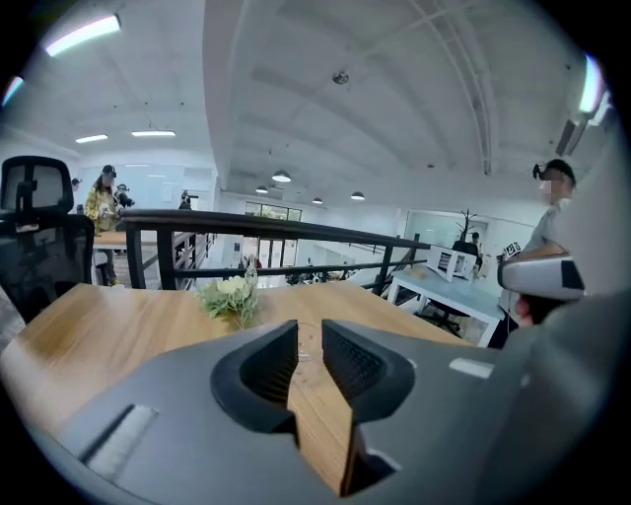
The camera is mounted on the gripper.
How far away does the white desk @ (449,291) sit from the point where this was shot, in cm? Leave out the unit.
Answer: 79.0
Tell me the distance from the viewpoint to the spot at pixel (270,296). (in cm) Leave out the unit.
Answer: 50.2
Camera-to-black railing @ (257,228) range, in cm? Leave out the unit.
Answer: 58.6
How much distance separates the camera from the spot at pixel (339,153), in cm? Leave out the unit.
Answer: 449.6
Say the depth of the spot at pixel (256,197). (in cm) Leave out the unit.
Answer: 635.6
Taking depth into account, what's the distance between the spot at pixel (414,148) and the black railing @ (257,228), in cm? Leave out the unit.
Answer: 503.7
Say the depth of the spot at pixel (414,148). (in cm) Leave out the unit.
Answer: 329.1
